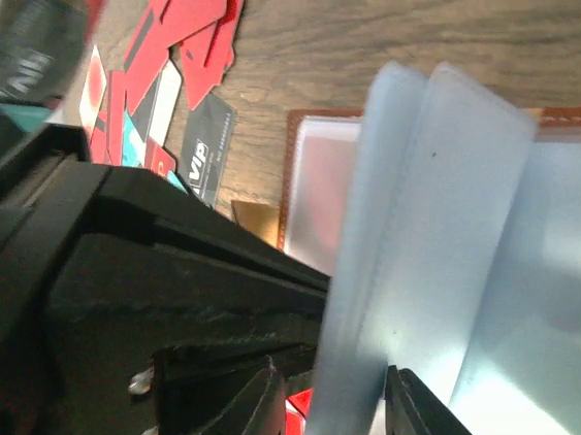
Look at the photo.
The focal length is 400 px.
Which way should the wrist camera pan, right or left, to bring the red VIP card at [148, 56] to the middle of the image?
left
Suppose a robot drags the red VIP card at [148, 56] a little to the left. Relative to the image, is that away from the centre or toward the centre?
away from the centre
